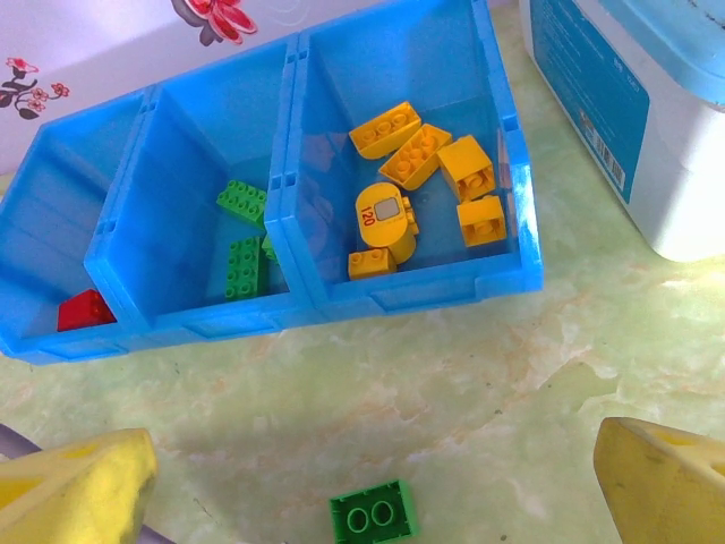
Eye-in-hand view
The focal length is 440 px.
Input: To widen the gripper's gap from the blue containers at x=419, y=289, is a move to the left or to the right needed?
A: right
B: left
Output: B
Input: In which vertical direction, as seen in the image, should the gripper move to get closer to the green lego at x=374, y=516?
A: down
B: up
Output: A
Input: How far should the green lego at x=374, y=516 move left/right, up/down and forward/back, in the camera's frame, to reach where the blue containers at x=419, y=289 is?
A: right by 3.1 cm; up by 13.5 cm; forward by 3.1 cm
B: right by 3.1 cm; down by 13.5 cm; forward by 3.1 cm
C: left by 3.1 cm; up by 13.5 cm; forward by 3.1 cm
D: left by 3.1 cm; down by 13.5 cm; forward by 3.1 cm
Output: A
